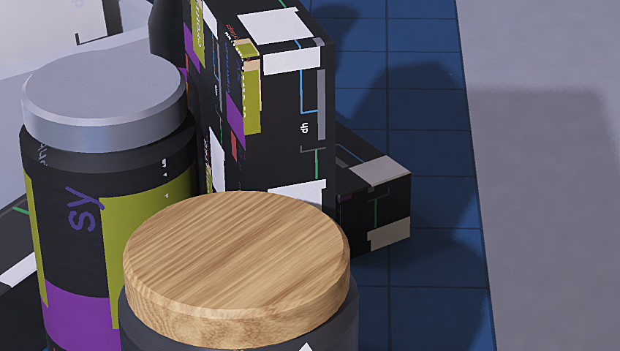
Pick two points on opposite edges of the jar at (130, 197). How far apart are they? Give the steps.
Actual size ~ 6.6 cm
Edge pixels: (28, 211), (199, 188)
Apparent size = sqrt((199 - 28)**2 + (211 - 188)**2) = 173 px
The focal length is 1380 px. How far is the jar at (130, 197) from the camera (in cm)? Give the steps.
Distance = focal length * actual size / apparent size = 1380 * 6.6 / 173 = 52.6 cm
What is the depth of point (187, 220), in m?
0.45
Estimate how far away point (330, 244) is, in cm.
43.4
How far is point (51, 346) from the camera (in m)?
0.56
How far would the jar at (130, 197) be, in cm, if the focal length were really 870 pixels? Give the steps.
Distance = focal length * actual size / apparent size = 870 * 6.6 / 173 = 33.2 cm
